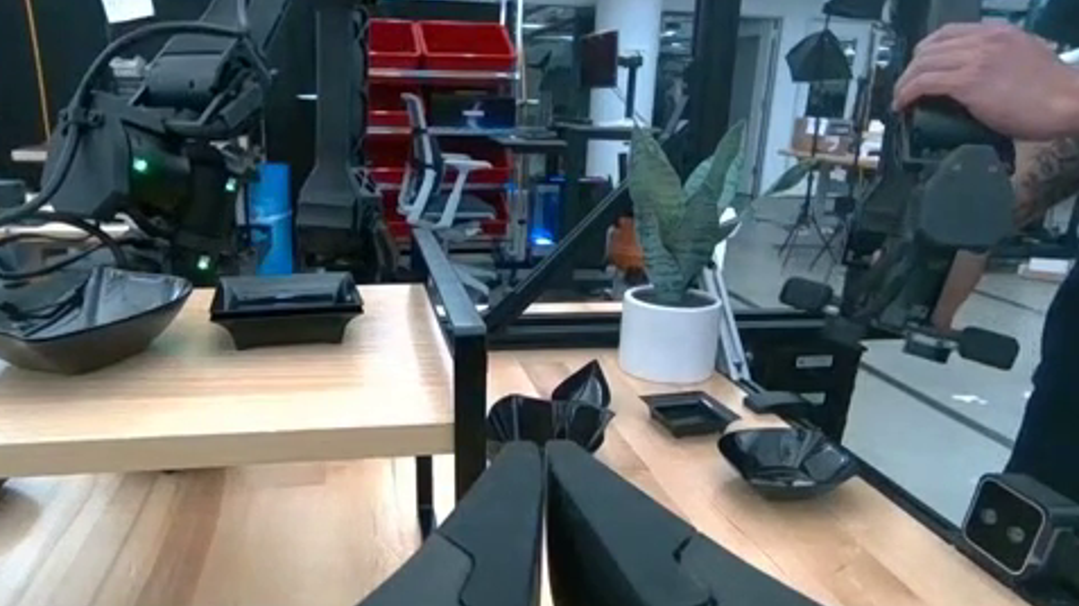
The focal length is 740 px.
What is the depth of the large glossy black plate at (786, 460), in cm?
54.0
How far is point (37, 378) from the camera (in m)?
0.27
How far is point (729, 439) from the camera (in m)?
0.53
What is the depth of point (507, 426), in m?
0.53
